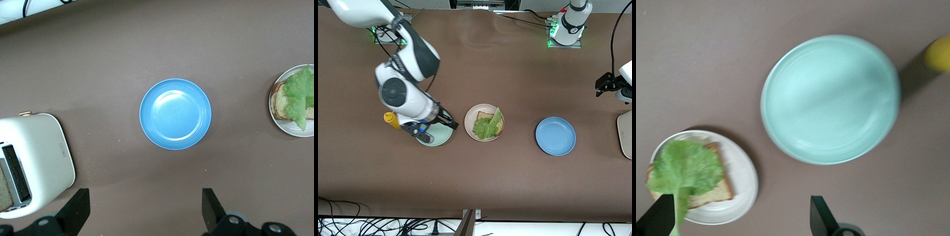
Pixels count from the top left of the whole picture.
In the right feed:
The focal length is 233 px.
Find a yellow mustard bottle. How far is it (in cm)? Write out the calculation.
Pixel: (939, 52)
Endpoints: (937, 40), (937, 71)
Span in pixels = 71 - 40 = 31 px
Actual span ≈ 4.3 cm
Depth = focal length · actual span / span in pixels = 233 · 4.3 / 31 = 32.3 cm
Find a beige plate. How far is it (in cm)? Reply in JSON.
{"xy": [744, 183], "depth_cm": 43.1}
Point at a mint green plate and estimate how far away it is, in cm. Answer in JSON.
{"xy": [831, 98], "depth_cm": 36.3}
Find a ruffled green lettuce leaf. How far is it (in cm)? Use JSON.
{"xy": [685, 166], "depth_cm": 38.7}
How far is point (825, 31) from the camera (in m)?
0.338
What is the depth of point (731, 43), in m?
0.359
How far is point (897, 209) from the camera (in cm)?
42.0
